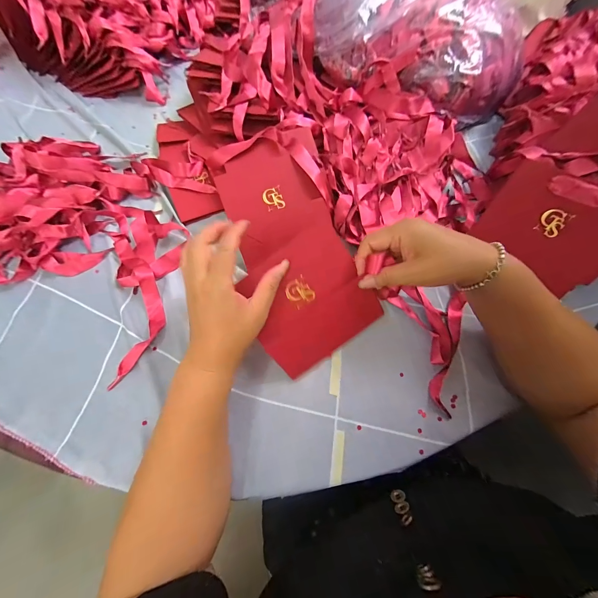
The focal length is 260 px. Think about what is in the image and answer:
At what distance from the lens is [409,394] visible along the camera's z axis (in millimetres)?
323

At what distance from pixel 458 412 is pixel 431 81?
468 millimetres

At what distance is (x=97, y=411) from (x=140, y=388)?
54mm

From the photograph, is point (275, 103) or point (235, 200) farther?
point (275, 103)

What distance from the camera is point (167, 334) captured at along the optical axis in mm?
355

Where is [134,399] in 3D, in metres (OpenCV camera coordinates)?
(-0.200, 0.122, 0.321)

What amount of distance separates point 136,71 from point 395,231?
591 mm

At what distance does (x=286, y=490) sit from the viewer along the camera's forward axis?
0.28 metres

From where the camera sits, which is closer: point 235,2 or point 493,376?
point 493,376

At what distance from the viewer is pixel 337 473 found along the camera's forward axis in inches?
11.44

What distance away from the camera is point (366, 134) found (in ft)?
1.32

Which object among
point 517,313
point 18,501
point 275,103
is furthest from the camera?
point 18,501

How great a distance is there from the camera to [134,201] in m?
0.43

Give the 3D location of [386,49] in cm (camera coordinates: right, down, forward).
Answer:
(14.3, -40.5, 42.9)

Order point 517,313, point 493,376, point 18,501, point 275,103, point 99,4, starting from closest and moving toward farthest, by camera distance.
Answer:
point 517,313
point 493,376
point 275,103
point 99,4
point 18,501

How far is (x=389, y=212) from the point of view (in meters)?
0.38

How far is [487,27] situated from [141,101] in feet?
1.99

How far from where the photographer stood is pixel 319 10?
1.288 ft

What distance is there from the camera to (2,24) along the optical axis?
1.733ft

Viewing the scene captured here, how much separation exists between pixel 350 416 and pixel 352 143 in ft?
1.24

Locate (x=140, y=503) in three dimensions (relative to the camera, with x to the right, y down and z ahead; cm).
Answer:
(-14.1, 18.2, 23.5)

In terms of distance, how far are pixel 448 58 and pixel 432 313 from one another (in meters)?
0.37

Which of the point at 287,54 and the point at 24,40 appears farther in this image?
the point at 24,40
